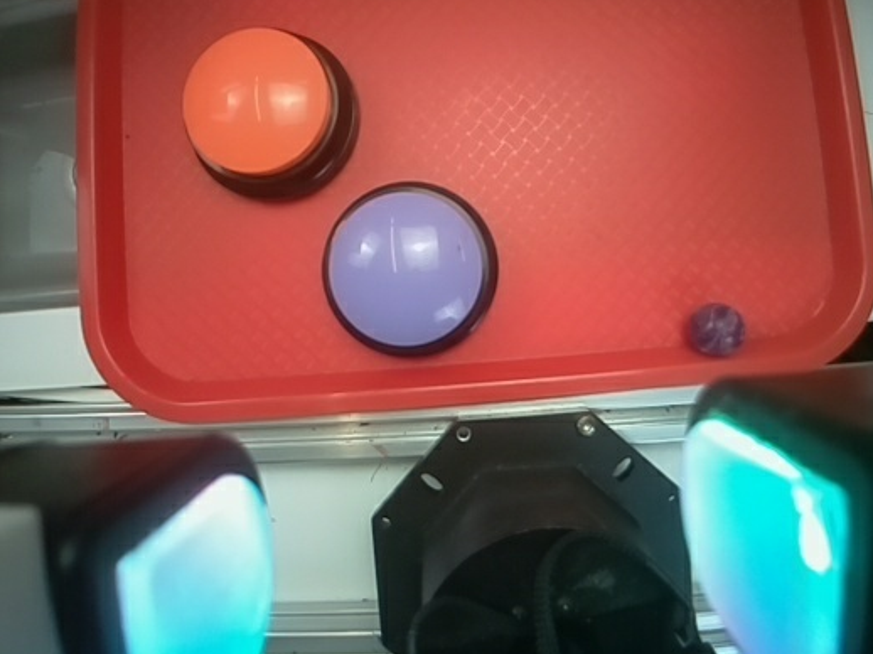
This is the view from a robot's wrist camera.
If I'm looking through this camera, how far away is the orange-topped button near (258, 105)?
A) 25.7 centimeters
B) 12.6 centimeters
A
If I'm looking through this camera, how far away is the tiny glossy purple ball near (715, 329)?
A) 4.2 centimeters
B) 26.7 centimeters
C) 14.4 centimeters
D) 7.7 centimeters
B
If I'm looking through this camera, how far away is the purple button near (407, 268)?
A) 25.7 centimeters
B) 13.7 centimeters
A
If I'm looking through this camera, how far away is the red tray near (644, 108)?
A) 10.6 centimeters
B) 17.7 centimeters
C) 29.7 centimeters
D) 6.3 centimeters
C
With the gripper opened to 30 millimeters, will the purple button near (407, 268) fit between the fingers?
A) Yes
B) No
B
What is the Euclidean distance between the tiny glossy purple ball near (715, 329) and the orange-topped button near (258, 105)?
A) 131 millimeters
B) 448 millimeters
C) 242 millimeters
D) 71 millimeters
C
